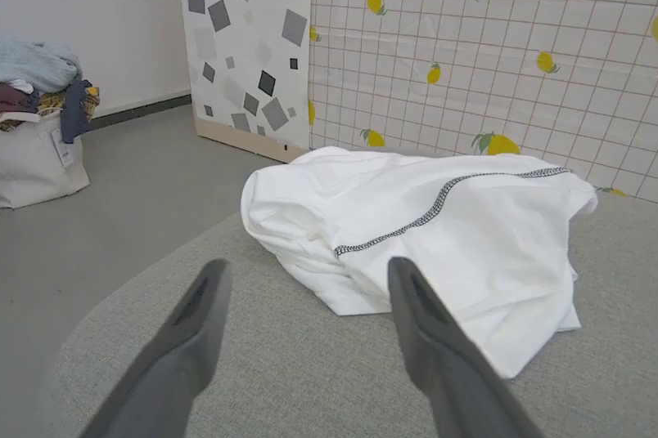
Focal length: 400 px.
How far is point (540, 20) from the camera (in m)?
0.79
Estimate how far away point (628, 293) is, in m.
0.29
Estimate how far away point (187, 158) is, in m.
1.46
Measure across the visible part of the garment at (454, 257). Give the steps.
Physical size ≈ 23.4 cm
Edge pixels: (246, 229), (575, 274)
Size in the image = √((575 - 246)² + (274 - 229)²) = 332 px
